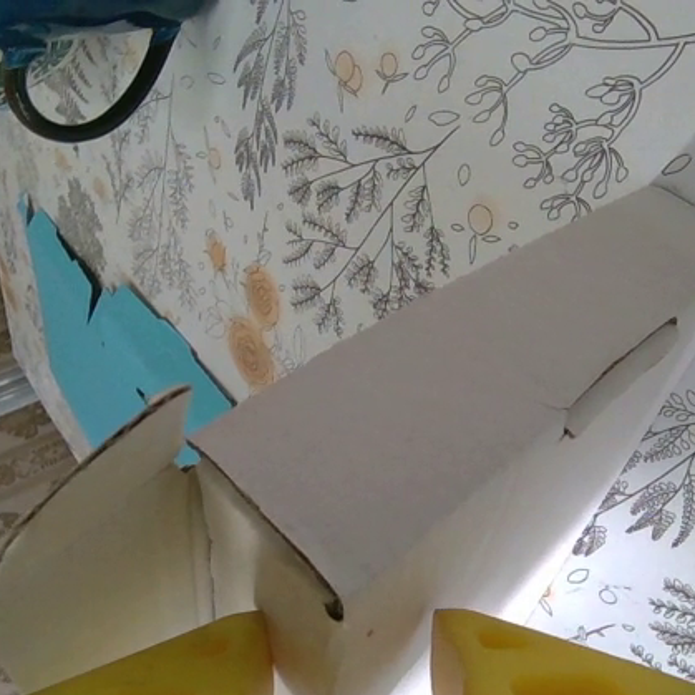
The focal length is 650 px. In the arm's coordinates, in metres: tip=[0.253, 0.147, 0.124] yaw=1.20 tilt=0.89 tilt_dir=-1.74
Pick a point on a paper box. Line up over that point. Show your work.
Paper box: pixel (427, 468)
Spot straight below the gripper: (370, 634)
Error right in the picture ≈ 0.002 m
Error up in the picture ≈ 0.029 m
Picture right, in the arm's axes = (cos(yaw), sin(yaw)) = (cos(1.20), sin(1.20)) = (0.362, 0.932)
Picture up, in the arm's axes = (-sin(yaw), cos(yaw)) = (-0.932, 0.362)
Move = error right · picture right + error up · picture up = 0.002 · (0.362, 0.932) + 0.029 · (-0.932, 0.362) = (-0.026, 0.012) m
New position = tip + move = (0.253, 0.147) + (-0.026, 0.012) = (0.227, 0.159) m
Distance to move = √((-0.026)² + 0.012²) = 0.029 m
Lined up before the move (within 0.02 m)? 0.029 ≥ 0.02, so no
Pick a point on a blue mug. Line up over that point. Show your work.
Blue mug: pixel (20, 29)
Spot straight below the gripper: (370, 634)
Error right in the picture ≈ -0.200 m
Error up in the picture ≈ 0.066 m
Picture right, in the arm's axes = (cos(yaw), sin(yaw)) = (cos(1.20), sin(1.20)) = (0.362, 0.932)
Picture up, in the arm's axes = (-sin(yaw), cos(yaw)) = (-0.932, 0.362)
Move = error right · picture right + error up · picture up = -0.200 · (0.362, 0.932) + 0.066 · (-0.932, 0.362) = (-0.134, -0.163) m
New position = tip + move = (0.253, 0.147) + (-0.134, -0.163) = (0.119, -0.016) m
Distance to move = √((-0.134)² + (-0.163)²) = 0.211 m
Lined up before the move (within 0.02 m)? 0.211 ≥ 0.02, so no
